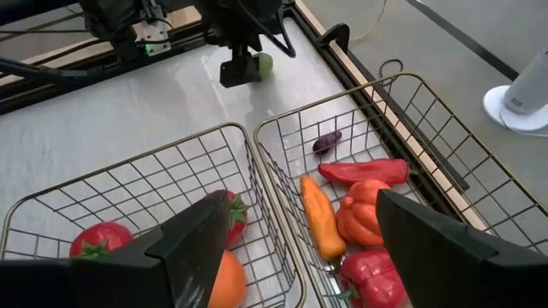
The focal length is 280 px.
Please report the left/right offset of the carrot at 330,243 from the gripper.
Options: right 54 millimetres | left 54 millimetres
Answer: right 54 millimetres
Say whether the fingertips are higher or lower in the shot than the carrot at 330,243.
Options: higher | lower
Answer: higher
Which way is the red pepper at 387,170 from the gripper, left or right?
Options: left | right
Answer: right
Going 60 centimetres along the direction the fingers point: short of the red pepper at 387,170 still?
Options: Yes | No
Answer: No
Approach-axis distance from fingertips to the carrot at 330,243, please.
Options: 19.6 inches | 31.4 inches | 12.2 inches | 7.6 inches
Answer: 7.6 inches
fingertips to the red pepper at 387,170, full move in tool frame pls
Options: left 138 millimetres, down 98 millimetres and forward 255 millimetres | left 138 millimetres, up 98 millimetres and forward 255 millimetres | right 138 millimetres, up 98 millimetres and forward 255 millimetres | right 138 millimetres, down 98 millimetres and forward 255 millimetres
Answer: right 138 millimetres, down 98 millimetres and forward 255 millimetres
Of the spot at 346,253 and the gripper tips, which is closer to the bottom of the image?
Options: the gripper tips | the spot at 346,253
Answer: the spot at 346,253
